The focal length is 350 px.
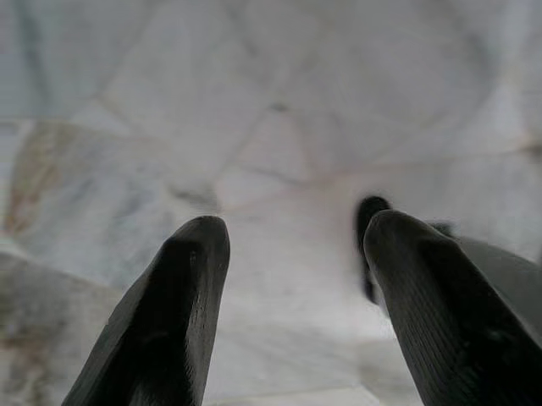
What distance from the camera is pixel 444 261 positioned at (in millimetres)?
68

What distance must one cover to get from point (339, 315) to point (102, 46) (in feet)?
2.689

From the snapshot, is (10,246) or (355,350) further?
(10,246)

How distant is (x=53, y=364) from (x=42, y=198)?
0.422m

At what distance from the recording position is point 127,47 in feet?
2.653

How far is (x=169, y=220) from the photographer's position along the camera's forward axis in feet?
2.479

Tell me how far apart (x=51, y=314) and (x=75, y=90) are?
0.560 metres

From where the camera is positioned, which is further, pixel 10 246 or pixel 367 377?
pixel 10 246

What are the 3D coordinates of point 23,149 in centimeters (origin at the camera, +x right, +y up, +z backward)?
(-62.7, 14.0, -85.2)

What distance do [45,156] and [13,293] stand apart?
1.181 ft

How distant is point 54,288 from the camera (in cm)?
85.1

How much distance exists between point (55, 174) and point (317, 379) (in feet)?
2.529

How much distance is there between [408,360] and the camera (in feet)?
0.253

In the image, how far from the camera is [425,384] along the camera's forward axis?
7.0 centimetres

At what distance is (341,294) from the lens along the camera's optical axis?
0.668m

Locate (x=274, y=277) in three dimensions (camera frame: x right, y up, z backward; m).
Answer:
(0.002, -0.147, -0.690)

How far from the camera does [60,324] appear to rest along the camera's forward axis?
0.855 m

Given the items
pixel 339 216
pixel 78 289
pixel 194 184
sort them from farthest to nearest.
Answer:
pixel 78 289
pixel 194 184
pixel 339 216

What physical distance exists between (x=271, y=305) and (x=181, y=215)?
0.890ft

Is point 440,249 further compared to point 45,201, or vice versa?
point 45,201

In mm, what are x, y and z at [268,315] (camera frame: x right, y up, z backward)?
(-10, -225, -698)

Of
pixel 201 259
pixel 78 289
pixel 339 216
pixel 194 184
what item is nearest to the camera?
pixel 201 259

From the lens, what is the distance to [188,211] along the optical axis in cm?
73.8
